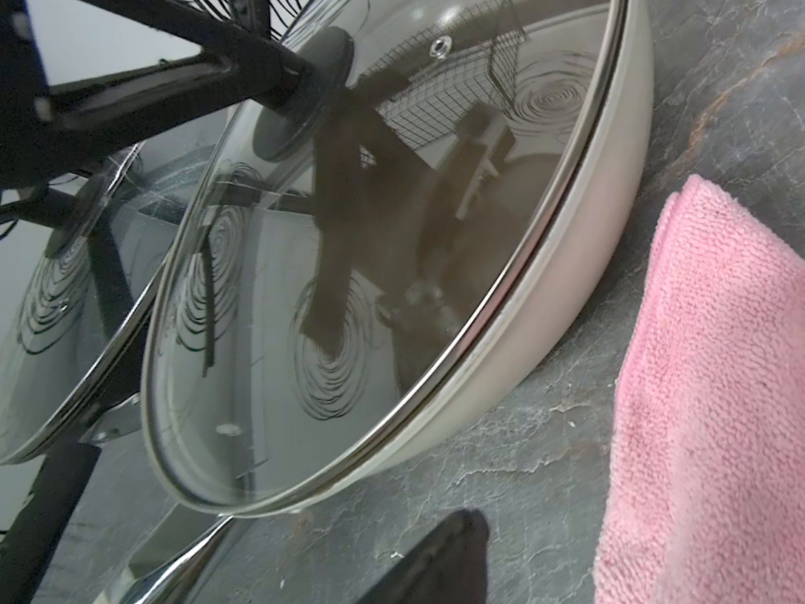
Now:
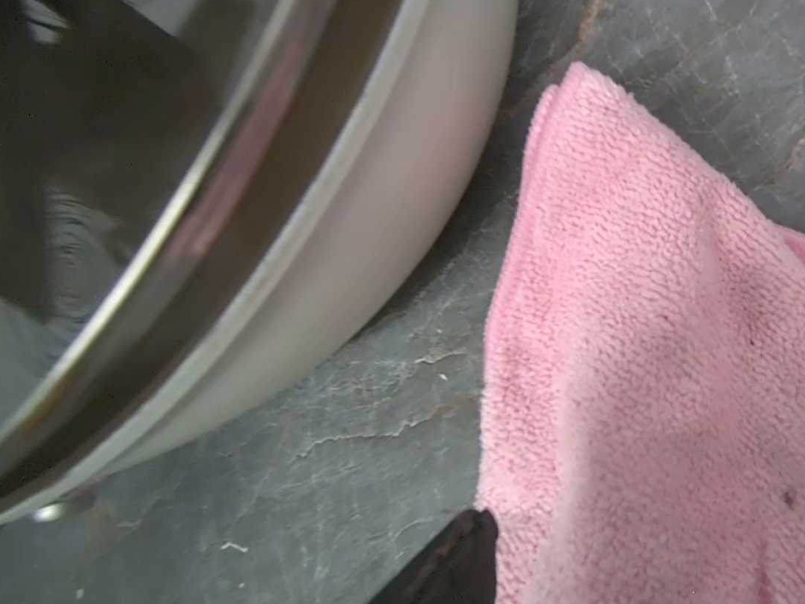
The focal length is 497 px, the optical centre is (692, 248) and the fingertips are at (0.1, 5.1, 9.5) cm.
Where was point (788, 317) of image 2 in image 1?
out of view
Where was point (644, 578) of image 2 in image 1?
out of view
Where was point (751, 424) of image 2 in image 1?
out of view
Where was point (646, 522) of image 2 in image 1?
[748, 556]
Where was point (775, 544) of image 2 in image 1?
out of view
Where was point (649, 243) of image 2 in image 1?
[750, 321]
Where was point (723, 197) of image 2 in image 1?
out of view
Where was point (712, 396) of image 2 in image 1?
[803, 454]
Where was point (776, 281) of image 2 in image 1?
out of view
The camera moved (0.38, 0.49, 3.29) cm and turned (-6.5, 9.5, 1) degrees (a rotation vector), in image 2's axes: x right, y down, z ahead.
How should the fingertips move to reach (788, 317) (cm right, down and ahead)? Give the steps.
Same point in image 1: out of view, so can't triangulate
Depth by eye ≈ 13.2 cm
Right of the camera = (x − centre x) × depth ÷ focal length = (788 − 692) × 13.2 ÷ 497 = 2.5 cm
Down from the camera = (y − centre y) × depth ÷ focal length = (317 − 248) × 13.2 ÷ 497 = 1.8 cm
From the fingertips = (right, down, depth) − fingertips = (2.5, 1.8, 13.2) − (0.1, 5.1, 9.5) = (2.4, -3.3, 3.7) cm
Would closing now pinch that exact spot? no
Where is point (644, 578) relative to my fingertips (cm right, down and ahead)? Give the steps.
Same point in image 1: out of view, so can't triangulate
Depth by eye ≈ 11.6 cm
Right of the camera ≈ -1.1 cm
Down from the camera ≈ 7.2 cm
From the fingertips = (right, down, depth) − fingertips = (-1.1, 7.2, 11.6) − (0.1, 5.1, 9.5) = (-1.2, 2.1, 2.1) cm
Would closing now pinch that exact spot? no
